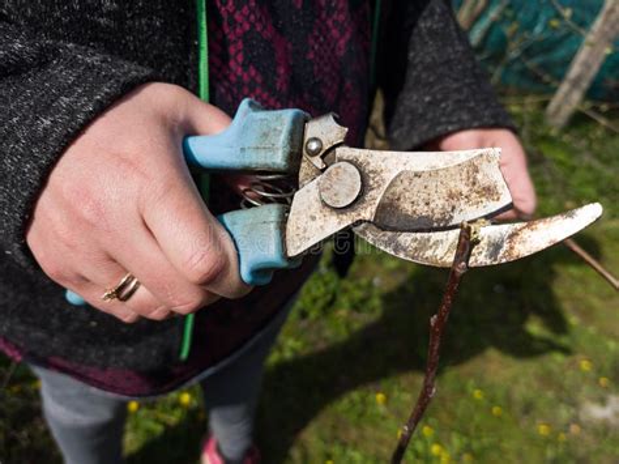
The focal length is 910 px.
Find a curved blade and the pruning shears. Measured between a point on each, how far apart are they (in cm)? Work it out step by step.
Curved blade: at (487, 245), depth ≈ 31.0 cm
Pruning shears: at (367, 194), depth ≈ 32.2 cm
Difference in the image plane ≈ 4.4 cm
Depth difference = 32.2 - 31.0 = 1.2 cm
Straight-line distance = sqrt(difference in the image plane^2 + depth difference^2) = sqrt(4.4^2 + 1.2^2) = 4.6 cm
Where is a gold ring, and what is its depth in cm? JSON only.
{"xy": [122, 289], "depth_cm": 30.4}
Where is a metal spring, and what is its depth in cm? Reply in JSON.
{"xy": [268, 190], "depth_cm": 34.1}
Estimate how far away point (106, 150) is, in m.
0.28
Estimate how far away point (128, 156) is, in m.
0.28
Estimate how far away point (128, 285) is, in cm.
30.4
